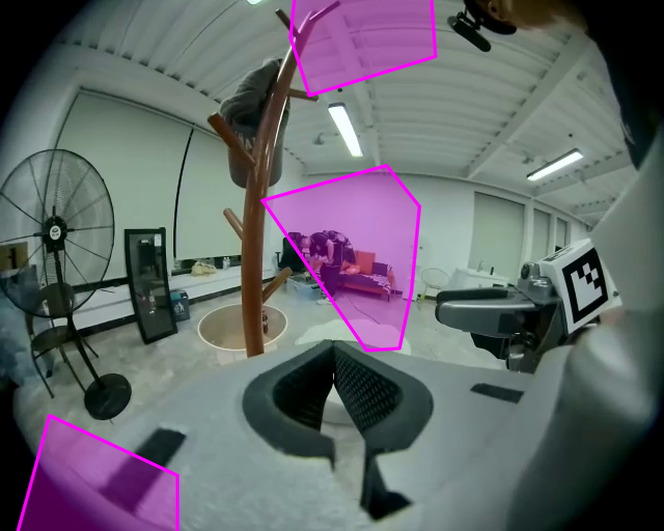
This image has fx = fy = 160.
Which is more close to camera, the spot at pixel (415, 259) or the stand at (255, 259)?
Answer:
stand at (255, 259)
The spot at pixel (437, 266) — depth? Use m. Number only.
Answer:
3.00
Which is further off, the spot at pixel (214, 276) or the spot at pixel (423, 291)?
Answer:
spot at pixel (423, 291)
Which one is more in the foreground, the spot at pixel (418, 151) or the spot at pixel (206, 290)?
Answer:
spot at pixel (206, 290)
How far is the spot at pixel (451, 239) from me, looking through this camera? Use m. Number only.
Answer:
2.84
